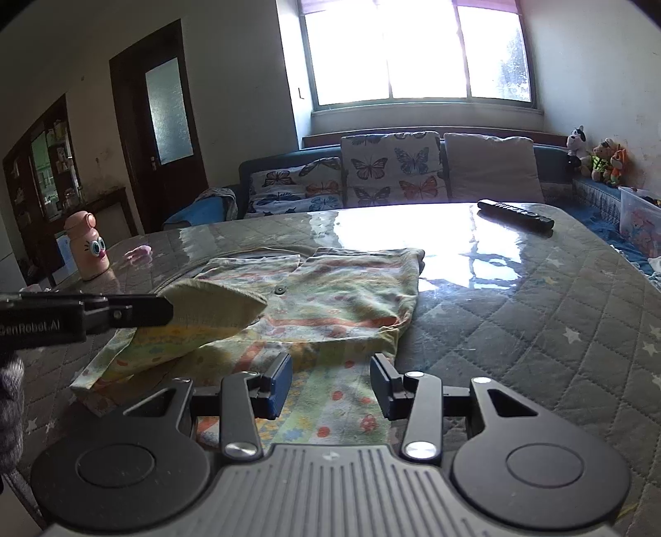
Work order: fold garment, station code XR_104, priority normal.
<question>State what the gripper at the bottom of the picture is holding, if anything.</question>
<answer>The gripper's jaws are open and do not appear to be holding anything.</answer>
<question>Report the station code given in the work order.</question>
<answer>The station code is XR_104.</answer>
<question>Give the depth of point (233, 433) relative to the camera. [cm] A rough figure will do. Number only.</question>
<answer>6</answer>
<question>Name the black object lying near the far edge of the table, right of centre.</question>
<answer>A remote control</answer>
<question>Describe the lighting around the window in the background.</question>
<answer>Very bright and overexposed</answer>
